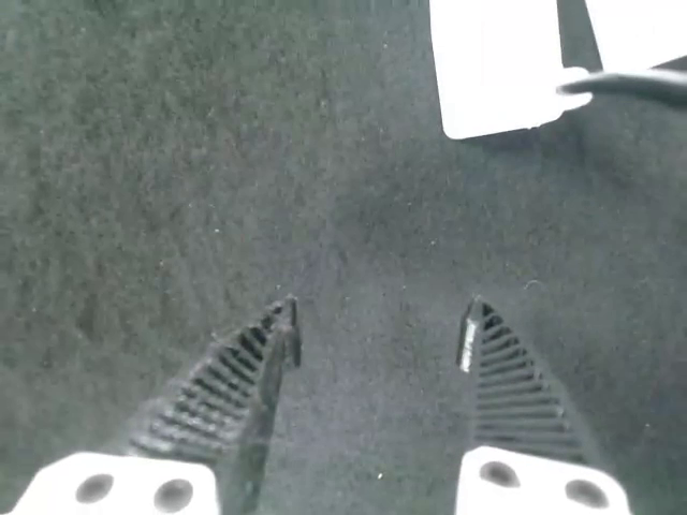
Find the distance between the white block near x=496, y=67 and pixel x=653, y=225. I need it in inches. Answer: Approximately 2.6 inches.
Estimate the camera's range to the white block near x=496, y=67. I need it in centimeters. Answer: Maybe 14.4 centimeters.
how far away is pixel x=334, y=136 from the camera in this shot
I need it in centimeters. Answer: Its depth is about 14.9 centimeters.
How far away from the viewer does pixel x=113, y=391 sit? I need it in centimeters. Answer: Somewhere near 16.2 centimeters.
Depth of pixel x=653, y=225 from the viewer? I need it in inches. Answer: Maybe 5.8 inches.
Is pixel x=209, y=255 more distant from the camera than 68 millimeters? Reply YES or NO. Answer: YES
